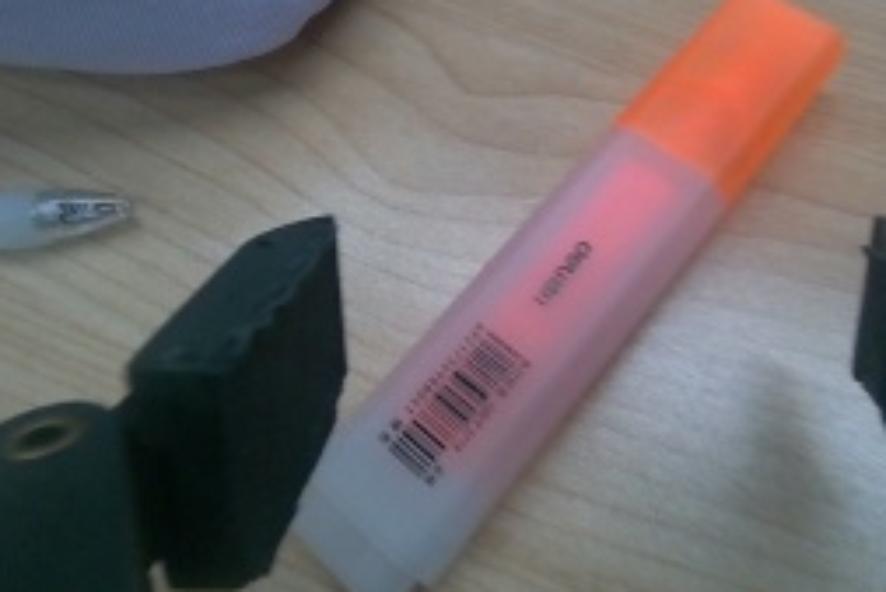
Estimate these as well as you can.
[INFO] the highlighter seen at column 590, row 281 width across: 0.024 m
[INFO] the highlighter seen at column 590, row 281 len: 0.122 m
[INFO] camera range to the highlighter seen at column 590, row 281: 0.120 m
